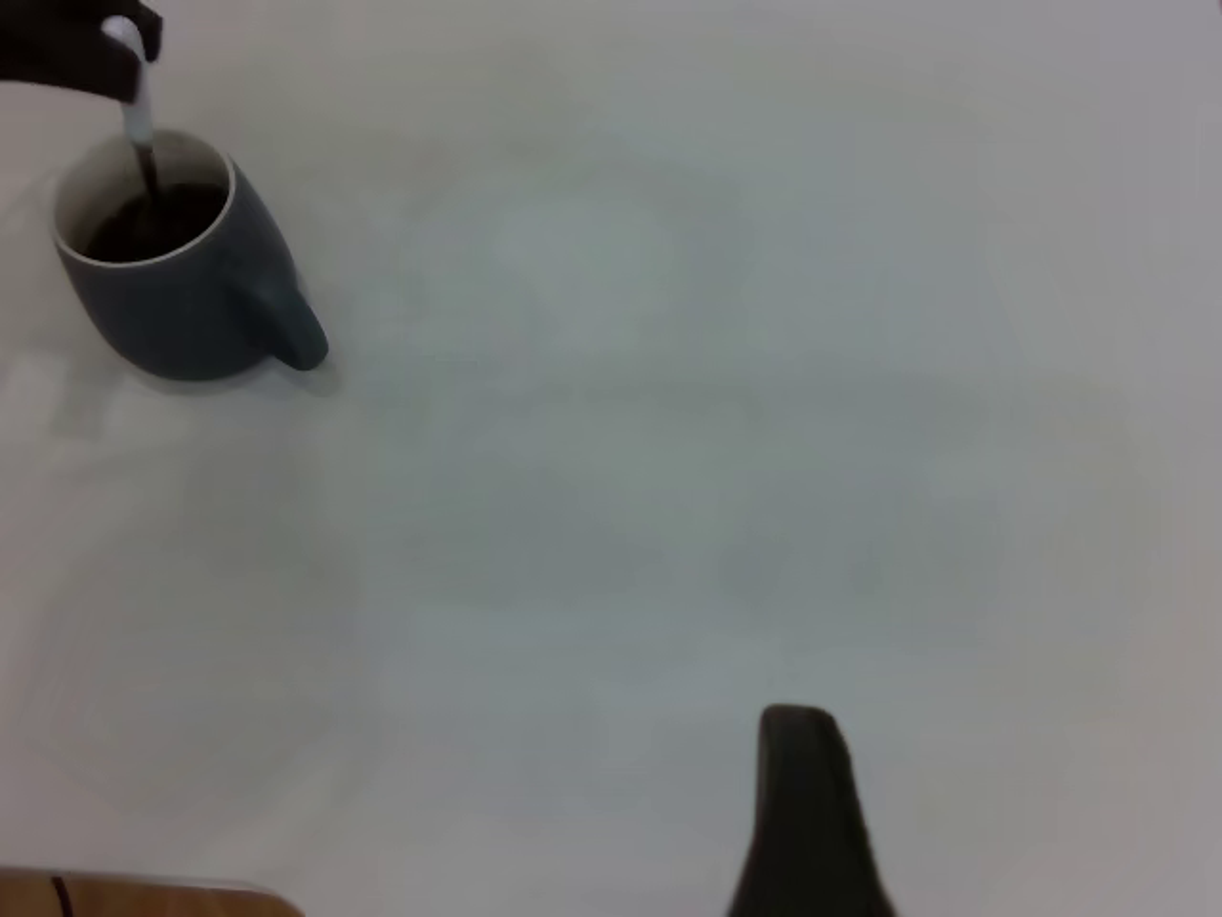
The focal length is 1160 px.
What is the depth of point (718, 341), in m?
0.563
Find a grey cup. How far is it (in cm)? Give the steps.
Location: (170, 287)
Edges: (90, 314), (274, 222)
Apparent size = sqrt((274 - 90)^2 + (314 - 222)^2) = 206 px
Physical size: about 9.0 cm
Depth = focal length * physical size / apparent size = 1160 * 9.0 / 206 = 50.7 cm
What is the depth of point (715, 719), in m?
0.473
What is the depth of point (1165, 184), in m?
0.608
